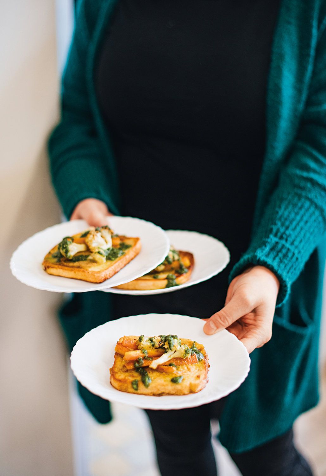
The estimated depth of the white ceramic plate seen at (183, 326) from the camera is 736 mm.
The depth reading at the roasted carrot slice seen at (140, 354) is 691 mm.
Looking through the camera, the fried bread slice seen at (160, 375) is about 676 mm away.
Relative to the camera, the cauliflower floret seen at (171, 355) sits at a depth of 692 mm.
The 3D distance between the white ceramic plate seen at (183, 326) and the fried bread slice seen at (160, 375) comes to 80 mm.
